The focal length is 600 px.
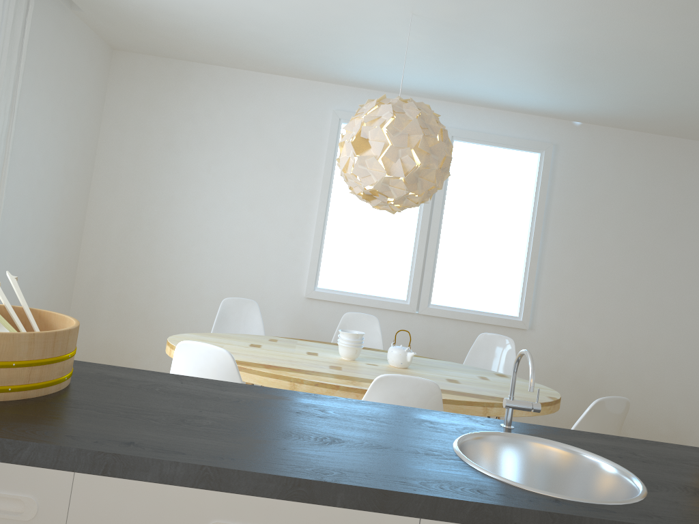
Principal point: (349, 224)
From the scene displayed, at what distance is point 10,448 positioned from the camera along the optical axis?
1027mm

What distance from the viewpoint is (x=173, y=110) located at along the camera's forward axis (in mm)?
5031

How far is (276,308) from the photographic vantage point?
5.01 meters

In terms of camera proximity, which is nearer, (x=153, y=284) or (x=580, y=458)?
(x=580, y=458)

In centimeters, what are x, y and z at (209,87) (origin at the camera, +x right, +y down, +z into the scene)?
(-117, -114, 505)

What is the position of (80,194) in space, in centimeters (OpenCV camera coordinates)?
(-214, -23, 481)

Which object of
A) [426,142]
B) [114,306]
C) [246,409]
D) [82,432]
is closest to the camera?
[82,432]

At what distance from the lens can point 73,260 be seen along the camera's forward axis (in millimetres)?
4857

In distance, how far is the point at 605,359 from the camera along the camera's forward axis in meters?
5.10

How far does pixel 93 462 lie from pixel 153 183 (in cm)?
421

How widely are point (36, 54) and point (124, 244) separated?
1697 mm

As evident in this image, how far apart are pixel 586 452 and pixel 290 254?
3739 millimetres

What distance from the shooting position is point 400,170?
3.07 metres

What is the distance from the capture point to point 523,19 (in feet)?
10.6

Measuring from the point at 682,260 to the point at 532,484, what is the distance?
439cm

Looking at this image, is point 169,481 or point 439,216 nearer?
point 169,481

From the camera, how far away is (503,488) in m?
1.14

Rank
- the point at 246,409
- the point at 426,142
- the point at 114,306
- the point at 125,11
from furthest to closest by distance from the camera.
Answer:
1. the point at 114,306
2. the point at 125,11
3. the point at 426,142
4. the point at 246,409

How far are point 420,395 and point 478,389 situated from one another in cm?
90

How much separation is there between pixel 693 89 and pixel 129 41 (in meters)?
4.08

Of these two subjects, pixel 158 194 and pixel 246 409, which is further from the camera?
pixel 158 194

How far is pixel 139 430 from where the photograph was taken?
116cm

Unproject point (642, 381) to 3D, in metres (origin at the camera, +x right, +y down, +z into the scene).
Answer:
(2.48, 1.33, 5.10)
